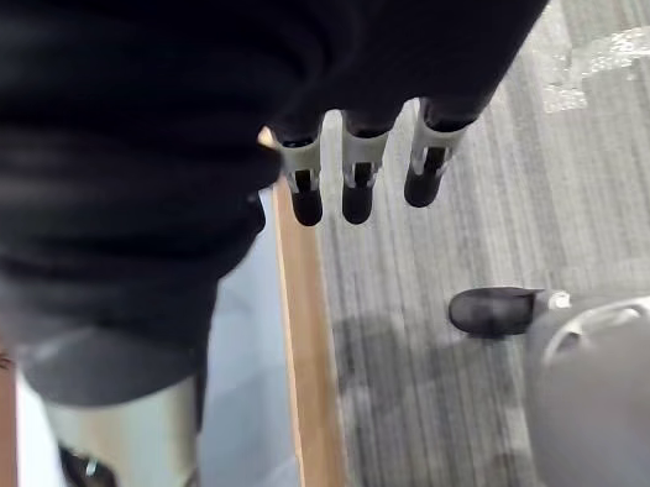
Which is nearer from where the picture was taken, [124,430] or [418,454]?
[124,430]

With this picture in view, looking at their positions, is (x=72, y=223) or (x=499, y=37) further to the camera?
(x=499, y=37)

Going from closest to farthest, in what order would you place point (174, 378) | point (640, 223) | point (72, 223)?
point (72, 223) → point (174, 378) → point (640, 223)

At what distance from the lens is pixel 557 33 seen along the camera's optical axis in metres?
0.613

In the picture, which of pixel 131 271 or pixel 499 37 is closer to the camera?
pixel 131 271

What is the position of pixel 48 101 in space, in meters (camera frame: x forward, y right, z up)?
(0.049, -0.035, 0.018)

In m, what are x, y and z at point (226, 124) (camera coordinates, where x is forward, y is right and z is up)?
(0.064, -0.016, 0.019)

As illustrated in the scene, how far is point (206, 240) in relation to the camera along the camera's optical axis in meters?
0.070

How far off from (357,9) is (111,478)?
0.106 metres

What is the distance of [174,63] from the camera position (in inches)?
2.12

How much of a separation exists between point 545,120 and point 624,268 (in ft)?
0.761

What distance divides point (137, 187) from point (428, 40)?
0.061m

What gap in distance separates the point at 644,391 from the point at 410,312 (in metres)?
0.437

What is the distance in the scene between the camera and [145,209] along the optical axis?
59 mm

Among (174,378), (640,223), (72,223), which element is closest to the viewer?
(72,223)

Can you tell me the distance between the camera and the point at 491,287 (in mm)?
587

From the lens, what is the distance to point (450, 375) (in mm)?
583

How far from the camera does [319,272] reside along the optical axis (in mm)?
620

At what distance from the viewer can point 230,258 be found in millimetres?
80

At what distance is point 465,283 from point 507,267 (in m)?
0.061

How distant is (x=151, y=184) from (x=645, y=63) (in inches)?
29.25

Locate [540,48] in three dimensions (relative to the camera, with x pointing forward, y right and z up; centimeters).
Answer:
(61.5, 31.2, 28.2)

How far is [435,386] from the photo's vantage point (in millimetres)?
585
